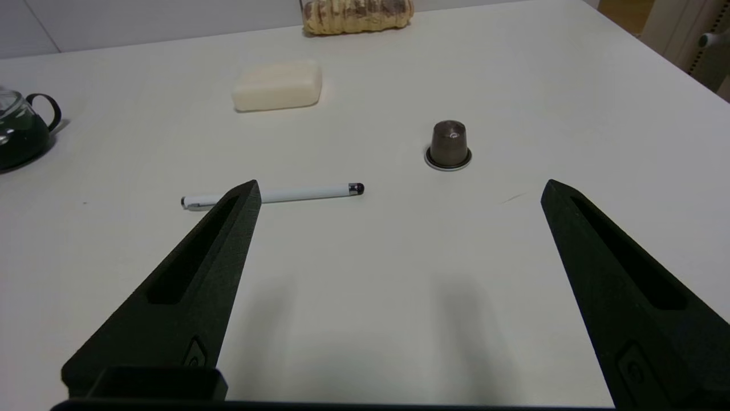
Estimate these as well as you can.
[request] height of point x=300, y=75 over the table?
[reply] ~29 millimeters.
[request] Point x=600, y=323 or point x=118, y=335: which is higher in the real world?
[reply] Point x=118, y=335.
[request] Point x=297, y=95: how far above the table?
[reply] ~15 millimeters.
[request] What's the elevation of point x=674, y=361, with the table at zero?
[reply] ~117 millimeters.
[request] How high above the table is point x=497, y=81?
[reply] ~0 millimeters.
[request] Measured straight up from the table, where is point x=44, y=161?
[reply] ~0 millimeters.
